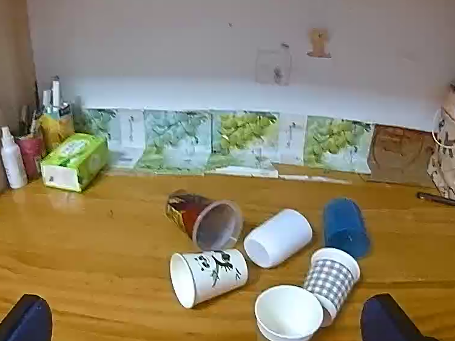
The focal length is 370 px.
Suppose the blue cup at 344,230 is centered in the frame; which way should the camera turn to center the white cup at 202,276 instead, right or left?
left

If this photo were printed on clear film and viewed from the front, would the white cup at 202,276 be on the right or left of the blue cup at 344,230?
left

